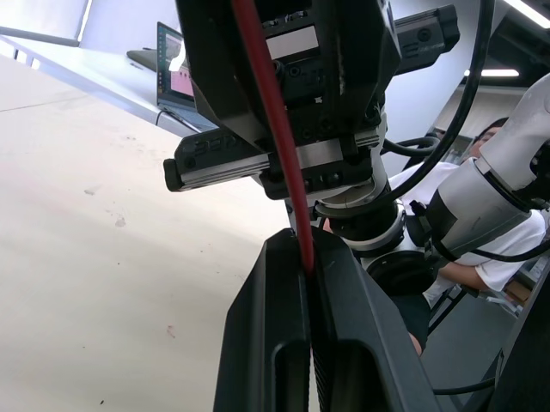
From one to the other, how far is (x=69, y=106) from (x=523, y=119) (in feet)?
1.818

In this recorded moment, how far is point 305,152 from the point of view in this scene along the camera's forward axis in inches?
4.60

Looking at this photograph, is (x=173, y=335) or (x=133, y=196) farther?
(x=133, y=196)

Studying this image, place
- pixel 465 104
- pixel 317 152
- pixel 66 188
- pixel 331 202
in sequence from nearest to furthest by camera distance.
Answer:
pixel 317 152
pixel 465 104
pixel 331 202
pixel 66 188

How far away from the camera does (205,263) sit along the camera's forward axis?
0.331m

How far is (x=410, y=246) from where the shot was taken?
11.94 inches

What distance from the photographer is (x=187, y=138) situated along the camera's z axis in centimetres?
14.0

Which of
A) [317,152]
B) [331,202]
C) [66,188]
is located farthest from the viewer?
[66,188]

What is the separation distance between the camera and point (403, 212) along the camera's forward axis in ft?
0.966

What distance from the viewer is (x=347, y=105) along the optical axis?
0.259ft

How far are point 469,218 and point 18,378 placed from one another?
0.310 meters

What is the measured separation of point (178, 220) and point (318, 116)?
29.5 centimetres

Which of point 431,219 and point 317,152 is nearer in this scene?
point 317,152

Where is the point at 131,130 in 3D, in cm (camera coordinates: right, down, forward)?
(-22.9, -11.9, 53.6)

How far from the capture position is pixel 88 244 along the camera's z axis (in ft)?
0.886

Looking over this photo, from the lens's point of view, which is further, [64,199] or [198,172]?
[64,199]

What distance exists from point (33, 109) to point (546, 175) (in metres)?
0.549

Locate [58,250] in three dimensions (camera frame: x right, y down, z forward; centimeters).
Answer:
(-16.0, 3.3, 24.7)

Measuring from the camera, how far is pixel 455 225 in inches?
11.07

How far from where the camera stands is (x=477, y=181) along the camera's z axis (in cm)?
26.4

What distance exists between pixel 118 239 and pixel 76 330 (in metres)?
0.107

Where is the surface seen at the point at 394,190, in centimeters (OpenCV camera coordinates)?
(8.2, -1.0, 23.1)

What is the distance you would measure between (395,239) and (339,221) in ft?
0.199
